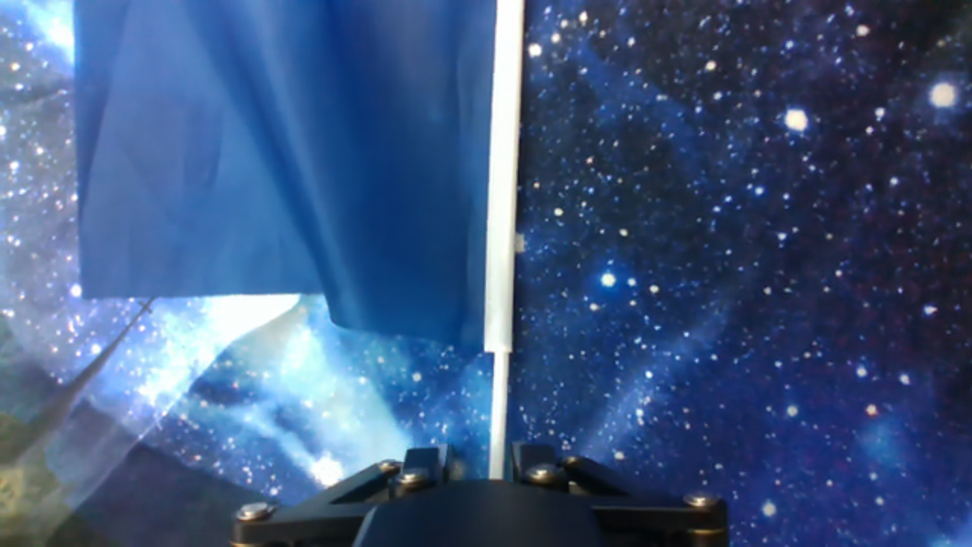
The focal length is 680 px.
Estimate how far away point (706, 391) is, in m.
0.25
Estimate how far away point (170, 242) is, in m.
0.26
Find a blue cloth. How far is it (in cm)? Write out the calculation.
Position in the image: (284, 114)
Endpoints: (79, 172), (486, 172)
Apparent size = 486 - 79 = 407 px
Real size ≈ 15.7 cm
Distance from the camera = focal length × real size / apparent size = 680 × 15.7 / 407 = 26.2 cm
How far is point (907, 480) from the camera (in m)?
0.25
